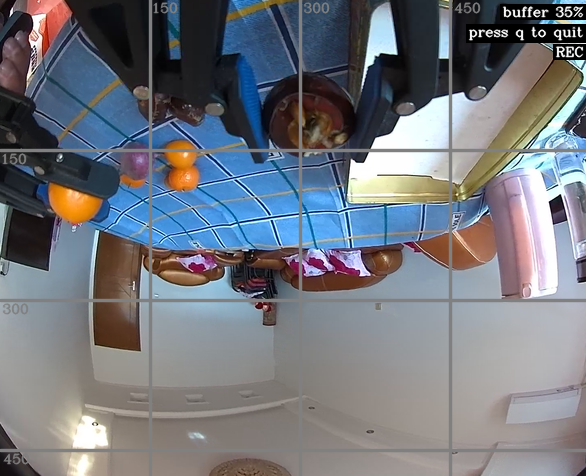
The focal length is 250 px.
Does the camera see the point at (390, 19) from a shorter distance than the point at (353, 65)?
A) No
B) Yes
B

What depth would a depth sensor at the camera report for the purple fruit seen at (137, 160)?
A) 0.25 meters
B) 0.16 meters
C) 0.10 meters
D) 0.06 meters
A

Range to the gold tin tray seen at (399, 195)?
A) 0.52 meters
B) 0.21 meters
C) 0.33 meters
C

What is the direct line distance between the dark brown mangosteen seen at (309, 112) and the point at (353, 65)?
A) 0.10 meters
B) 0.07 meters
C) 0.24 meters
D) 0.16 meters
A

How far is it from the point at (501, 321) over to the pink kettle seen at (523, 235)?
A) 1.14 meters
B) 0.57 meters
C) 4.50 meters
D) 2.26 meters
D

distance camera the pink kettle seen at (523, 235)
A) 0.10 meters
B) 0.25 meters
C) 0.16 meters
B

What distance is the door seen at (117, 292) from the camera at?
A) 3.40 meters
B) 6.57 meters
A

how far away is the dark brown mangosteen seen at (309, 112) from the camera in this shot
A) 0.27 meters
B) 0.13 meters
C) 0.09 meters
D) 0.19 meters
C

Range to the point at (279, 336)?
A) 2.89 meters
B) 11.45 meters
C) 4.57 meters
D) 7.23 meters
C

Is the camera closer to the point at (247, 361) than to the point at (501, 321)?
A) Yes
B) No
B

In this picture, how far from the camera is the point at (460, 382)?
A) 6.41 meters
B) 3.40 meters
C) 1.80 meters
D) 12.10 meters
C

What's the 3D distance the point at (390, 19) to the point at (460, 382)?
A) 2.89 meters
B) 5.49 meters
A

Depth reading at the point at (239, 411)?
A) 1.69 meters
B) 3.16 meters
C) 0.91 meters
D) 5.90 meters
B

